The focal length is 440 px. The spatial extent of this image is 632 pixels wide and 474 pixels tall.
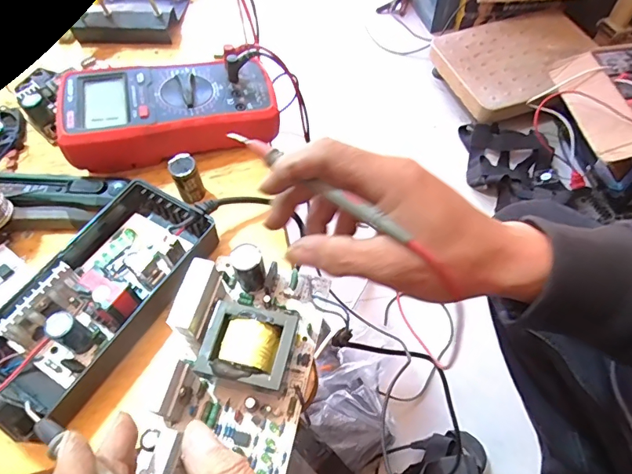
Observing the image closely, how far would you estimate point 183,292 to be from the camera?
0.28 meters

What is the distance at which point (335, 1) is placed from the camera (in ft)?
4.94

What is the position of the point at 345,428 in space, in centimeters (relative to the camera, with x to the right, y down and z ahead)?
(4.5, 29.4, 67.6)

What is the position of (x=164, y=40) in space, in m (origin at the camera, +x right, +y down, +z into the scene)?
(-0.167, -0.216, 0.486)

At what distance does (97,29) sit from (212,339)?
0.40 metres

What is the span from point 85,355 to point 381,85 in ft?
4.08

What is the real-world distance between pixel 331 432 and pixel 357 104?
103.6cm

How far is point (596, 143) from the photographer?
89.0cm

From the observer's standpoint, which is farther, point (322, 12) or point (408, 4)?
point (322, 12)

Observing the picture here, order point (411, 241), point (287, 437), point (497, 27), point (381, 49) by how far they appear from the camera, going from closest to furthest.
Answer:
point (411, 241) → point (287, 437) → point (497, 27) → point (381, 49)

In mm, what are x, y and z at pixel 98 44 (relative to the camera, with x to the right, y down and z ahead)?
(-242, -214, 490)

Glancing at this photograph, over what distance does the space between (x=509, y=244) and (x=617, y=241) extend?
0.07 metres

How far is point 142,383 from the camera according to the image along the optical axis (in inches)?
11.34

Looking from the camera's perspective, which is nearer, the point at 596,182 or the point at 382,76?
the point at 596,182

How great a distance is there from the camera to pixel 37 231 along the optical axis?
36.5 cm

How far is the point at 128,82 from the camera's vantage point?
38.8cm

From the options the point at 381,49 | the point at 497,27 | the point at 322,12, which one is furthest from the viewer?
the point at 322,12

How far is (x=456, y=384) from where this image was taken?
0.80 metres

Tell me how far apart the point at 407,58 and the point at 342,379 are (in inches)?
37.25

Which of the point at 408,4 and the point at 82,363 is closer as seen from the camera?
the point at 82,363

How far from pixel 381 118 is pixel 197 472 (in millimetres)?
1292

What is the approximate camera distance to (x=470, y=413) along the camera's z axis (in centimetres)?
77.7

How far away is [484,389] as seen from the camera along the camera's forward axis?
78.3 cm
